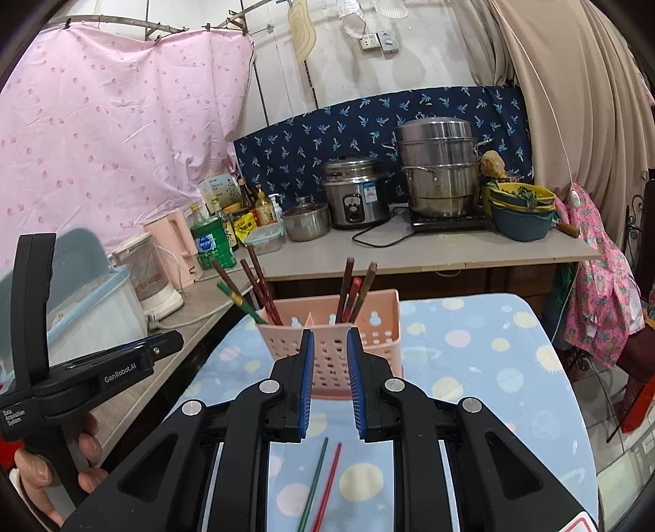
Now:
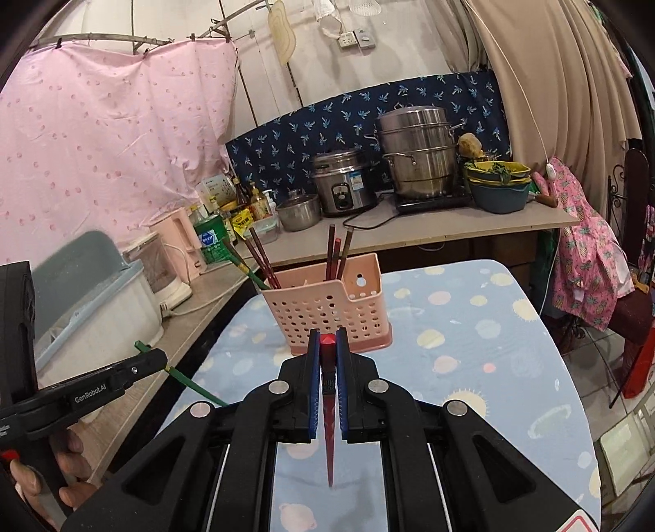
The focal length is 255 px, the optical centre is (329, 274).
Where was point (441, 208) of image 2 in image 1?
[458, 229]
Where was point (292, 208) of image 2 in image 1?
[299, 217]
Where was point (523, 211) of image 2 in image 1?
[544, 240]
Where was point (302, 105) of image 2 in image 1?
[317, 107]
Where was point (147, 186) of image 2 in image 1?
[145, 181]
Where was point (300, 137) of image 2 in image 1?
[313, 140]
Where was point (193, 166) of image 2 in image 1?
[197, 163]
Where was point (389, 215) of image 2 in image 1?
[403, 233]
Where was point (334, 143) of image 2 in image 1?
[348, 149]
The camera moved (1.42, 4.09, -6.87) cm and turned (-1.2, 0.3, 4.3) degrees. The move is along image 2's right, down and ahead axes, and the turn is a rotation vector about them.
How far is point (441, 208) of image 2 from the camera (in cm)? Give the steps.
In image 1: (458, 229)
Lens distortion: too large to triangulate
Depth ~ 81.4 cm
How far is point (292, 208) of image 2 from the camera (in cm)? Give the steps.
In image 1: (299, 217)
Lens distortion: small
Corrected for the turn = (299, 217) rotated by (1.2, -0.3, -4.3) degrees = (293, 214)
Shift in y = 214 - 208 = 6 px, too small to triangulate
Depth ~ 96.3 cm
